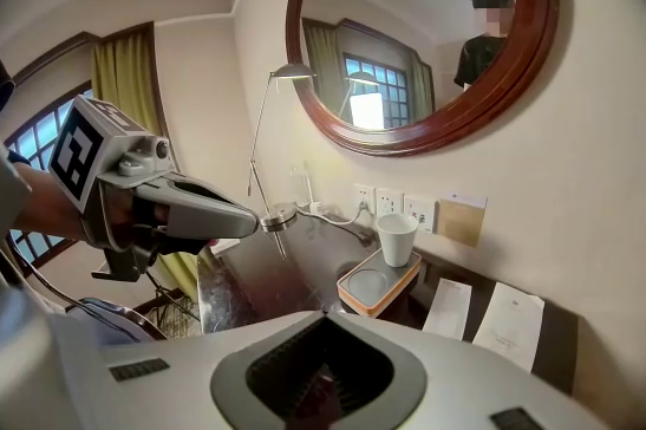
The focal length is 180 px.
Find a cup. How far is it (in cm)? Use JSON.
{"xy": [397, 239], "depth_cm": 31.1}
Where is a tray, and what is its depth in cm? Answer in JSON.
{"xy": [374, 281], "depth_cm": 33.7}
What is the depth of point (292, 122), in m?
0.757
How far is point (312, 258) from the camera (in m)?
0.504
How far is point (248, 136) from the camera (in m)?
1.210
